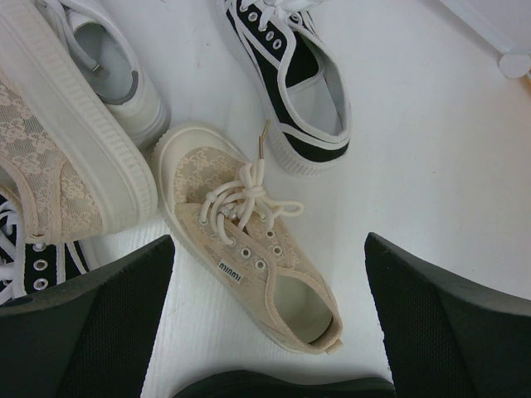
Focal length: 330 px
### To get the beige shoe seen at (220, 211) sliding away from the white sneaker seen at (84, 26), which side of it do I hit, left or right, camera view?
Left

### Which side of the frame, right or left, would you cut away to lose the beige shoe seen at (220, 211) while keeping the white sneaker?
Right

